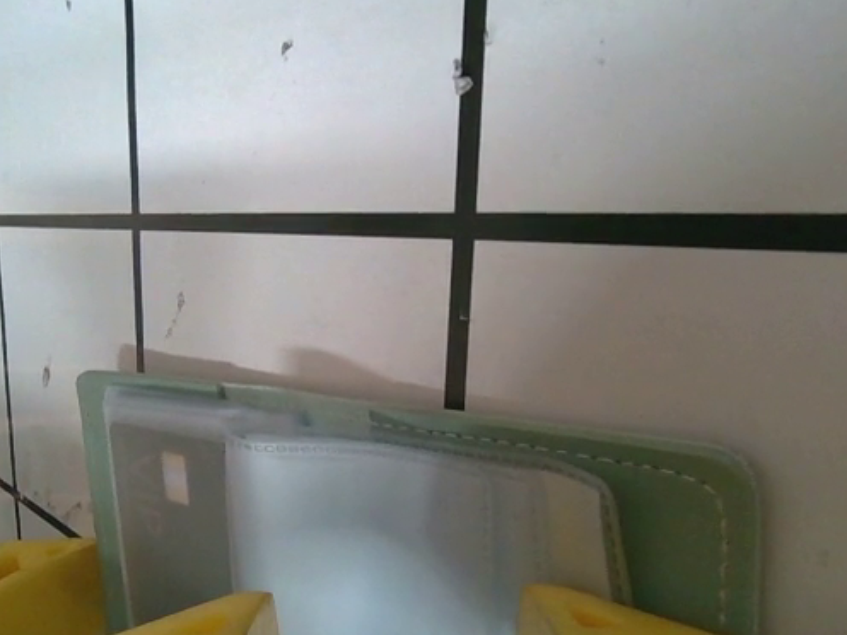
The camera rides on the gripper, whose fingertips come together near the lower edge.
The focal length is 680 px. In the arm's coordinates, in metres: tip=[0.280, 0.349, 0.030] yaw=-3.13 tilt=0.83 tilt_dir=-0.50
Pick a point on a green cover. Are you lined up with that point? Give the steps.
Green cover: pixel (682, 524)
Spot straight below the gripper: (452, 597)
Offset right in the image: about 0.032 m
Offset up in the image: about 0.016 m
Image right, in the arm's axes = (cos(yaw), sin(yaw)) = (cos(-3.13), sin(-3.13)) = (-1.000, -0.012)
Image up, in the arm's axes = (-sin(yaw), cos(yaw)) = (0.012, -1.000)
Move = offset right * image right + offset up * image up = 0.032 * (-1.000, -0.012) + 0.016 * (0.012, -1.000) = (-0.032, -0.016) m
Target = tip + move = (0.280, 0.349) + (-0.032, -0.016) = (0.248, 0.333) m
Length of the move = sqrt((-0.032)^2 + (-0.016)^2) = 0.036 m
Lined up (within 0.02 m)? 0.036 >= 0.02, so no
